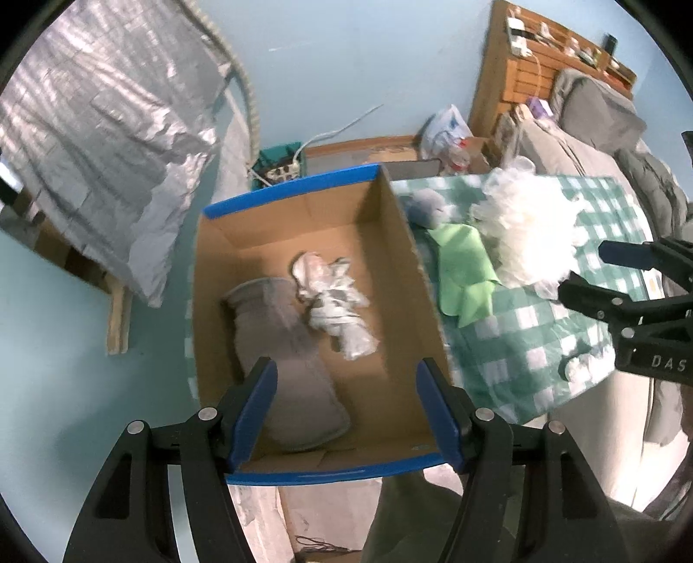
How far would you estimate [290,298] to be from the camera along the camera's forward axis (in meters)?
0.308

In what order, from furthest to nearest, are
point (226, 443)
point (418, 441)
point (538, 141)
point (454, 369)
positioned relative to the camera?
1. point (538, 141)
2. point (454, 369)
3. point (418, 441)
4. point (226, 443)

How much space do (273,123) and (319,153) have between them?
32.8 cm

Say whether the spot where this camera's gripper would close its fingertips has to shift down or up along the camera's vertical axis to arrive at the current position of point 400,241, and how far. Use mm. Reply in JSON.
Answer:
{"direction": "up", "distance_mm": 87}

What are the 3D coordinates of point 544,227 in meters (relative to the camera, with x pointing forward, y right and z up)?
(0.243, 0.237, 0.076)

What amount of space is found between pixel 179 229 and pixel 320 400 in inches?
16.62

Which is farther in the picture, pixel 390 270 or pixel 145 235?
pixel 145 235

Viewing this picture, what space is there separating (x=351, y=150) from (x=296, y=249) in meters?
1.214

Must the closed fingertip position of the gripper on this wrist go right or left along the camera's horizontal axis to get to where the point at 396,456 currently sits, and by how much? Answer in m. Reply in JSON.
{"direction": "right", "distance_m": 0.047}

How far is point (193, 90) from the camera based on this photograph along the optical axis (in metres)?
0.516

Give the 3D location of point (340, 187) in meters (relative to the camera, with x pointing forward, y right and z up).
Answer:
(0.294, -0.005, 0.121)

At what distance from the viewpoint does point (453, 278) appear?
1.038 ft

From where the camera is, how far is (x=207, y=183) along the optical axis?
74.6 cm

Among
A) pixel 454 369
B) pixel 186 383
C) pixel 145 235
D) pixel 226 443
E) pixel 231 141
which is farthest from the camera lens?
pixel 231 141

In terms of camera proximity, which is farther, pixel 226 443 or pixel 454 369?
pixel 454 369

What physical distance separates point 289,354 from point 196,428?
0.218m

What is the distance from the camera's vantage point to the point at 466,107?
3.463 feet

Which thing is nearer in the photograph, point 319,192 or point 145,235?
point 319,192

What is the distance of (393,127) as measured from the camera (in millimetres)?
1203

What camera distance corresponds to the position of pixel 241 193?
3.420ft

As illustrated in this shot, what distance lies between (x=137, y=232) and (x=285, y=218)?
0.307 meters

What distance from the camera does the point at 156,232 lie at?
40.2 centimetres

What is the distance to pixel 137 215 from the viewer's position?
0.369m

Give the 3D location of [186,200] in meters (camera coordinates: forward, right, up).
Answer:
(0.463, -0.332, 0.190)

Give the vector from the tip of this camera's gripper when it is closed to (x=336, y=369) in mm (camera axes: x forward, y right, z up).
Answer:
(177, -10, -58)

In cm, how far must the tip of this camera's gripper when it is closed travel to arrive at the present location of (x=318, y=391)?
16.5

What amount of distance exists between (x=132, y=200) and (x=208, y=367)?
371 mm
